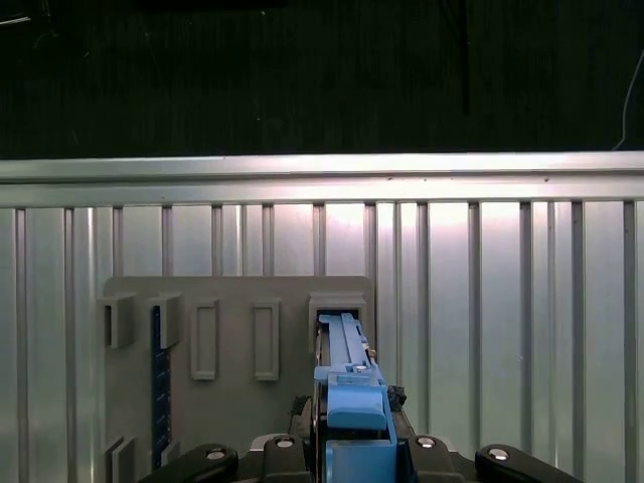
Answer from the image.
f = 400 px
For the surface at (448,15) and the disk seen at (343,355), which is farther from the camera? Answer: The surface at (448,15) is deeper.
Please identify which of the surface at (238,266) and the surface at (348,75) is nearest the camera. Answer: I'd say the surface at (238,266).
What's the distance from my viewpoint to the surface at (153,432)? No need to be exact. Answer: It's 28 centimeters away.
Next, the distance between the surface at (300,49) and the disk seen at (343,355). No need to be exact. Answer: Just about 111 centimeters.
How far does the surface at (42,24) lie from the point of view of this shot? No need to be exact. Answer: Approximately 112 centimeters.
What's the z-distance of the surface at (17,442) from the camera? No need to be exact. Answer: Depth: 31 centimeters.
